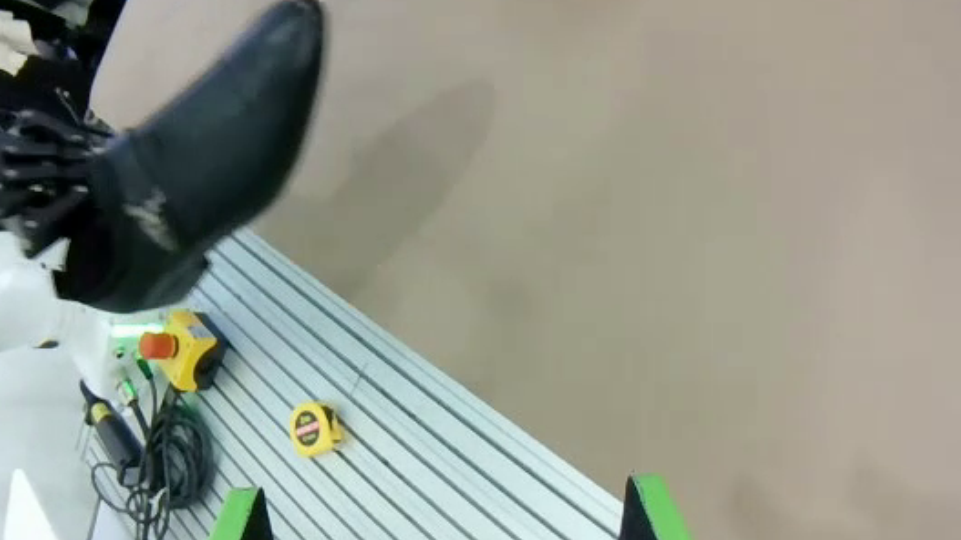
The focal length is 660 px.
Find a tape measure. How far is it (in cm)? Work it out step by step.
Pixel: (318, 431)
Endpoints: (316, 402), (316, 455)
Span in pixels = 455 - 402 = 53 px
Physical span ≈ 5.8 cm
Depth = focal length · physical span / span in pixels = 660 · 5.8 / 53 = 72.2 cm
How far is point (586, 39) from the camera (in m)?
0.427
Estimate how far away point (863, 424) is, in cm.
31.0
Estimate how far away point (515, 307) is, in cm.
44.5
